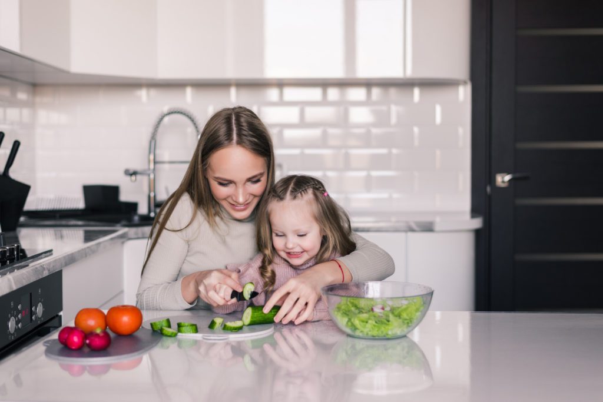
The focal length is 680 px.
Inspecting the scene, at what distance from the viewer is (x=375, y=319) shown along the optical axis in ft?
4.20

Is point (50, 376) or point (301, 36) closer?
point (50, 376)

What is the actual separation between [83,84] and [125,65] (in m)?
0.50

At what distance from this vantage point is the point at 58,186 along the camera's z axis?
3.51 m

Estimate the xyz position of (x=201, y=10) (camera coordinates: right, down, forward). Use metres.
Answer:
(-0.47, -0.90, 3.19)

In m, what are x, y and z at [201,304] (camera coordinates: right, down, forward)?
(-0.28, 0.29, 1.90)

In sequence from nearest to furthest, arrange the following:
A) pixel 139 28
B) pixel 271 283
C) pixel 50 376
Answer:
pixel 50 376
pixel 271 283
pixel 139 28

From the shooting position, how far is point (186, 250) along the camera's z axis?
1943 mm

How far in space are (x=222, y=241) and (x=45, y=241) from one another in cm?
74

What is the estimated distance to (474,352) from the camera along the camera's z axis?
121cm

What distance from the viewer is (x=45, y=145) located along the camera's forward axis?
3.50 metres

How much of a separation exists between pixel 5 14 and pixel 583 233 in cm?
282

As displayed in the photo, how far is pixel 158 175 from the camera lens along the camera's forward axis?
11.6 feet

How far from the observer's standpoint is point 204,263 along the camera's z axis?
1980 mm

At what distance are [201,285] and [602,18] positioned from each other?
2.82m

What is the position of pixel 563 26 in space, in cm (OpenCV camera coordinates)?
(133, -89, 344)

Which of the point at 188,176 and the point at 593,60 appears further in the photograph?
the point at 593,60

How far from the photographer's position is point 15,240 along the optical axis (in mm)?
2348

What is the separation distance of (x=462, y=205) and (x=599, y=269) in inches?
29.7

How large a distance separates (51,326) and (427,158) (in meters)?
2.20

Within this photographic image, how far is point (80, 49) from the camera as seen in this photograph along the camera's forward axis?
9.96 ft

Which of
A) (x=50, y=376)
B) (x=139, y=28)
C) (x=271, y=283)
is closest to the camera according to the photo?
(x=50, y=376)

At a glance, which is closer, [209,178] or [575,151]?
[209,178]
